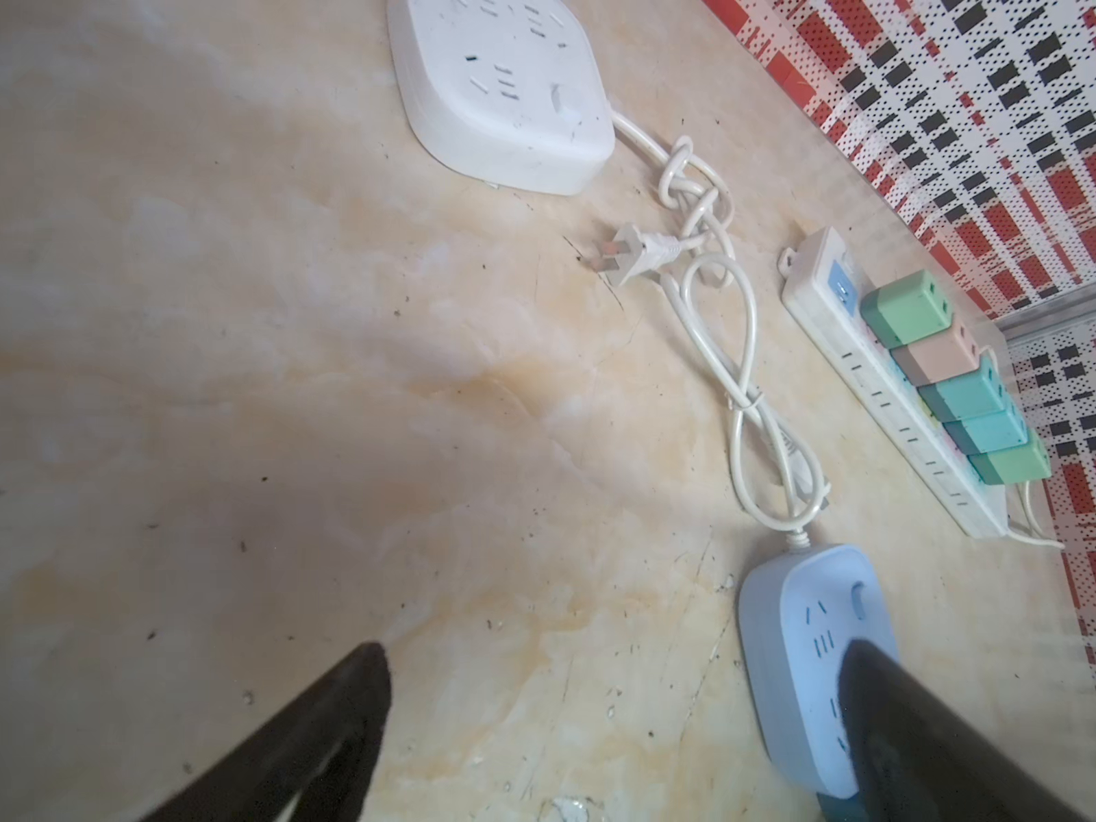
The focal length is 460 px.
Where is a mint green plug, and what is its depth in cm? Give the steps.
Position in the image: (907, 309)
Opposite edges: (894, 281), (918, 339)
Span in pixels = sqrt((918 - 894)^2 + (339 - 281)^2) = 63 px
True span: about 4.5 cm
Depth = focal length * true span / span in pixels = 460 * 4.5 / 63 = 32.9 cm
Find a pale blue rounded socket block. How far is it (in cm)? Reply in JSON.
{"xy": [971, 395], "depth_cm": 35.8}
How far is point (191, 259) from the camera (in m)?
0.144
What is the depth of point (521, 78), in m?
0.208
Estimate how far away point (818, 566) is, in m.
0.241
